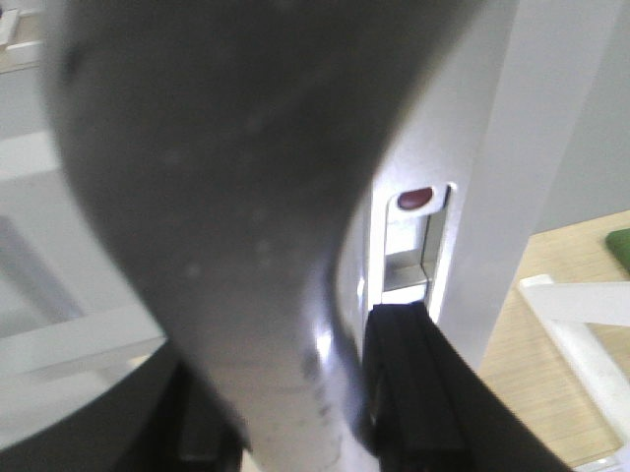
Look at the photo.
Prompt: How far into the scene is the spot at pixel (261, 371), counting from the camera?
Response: 2.6 inches

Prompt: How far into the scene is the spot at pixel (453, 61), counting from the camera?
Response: 5.3 inches

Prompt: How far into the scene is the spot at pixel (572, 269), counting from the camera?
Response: 47.4 inches

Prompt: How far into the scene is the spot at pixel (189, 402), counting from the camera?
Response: 3.4 inches

